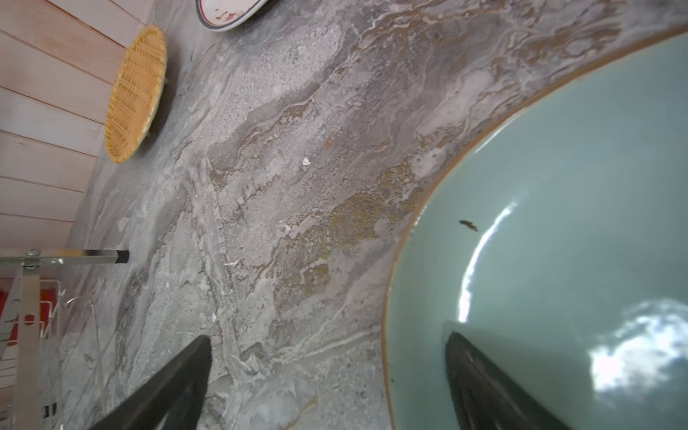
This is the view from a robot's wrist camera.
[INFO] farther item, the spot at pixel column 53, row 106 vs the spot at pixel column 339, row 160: the spot at pixel column 53, row 106
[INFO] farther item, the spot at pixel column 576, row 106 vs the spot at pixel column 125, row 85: the spot at pixel column 125, row 85
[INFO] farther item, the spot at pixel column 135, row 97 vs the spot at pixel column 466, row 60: the spot at pixel column 135, row 97
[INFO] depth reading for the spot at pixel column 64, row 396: 37.5 centimeters
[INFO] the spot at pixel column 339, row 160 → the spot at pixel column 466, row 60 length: 8.1 centimeters
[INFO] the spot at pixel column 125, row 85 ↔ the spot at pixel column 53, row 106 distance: 16.3 centimeters
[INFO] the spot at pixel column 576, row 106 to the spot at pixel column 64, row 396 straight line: 65.1 centimeters
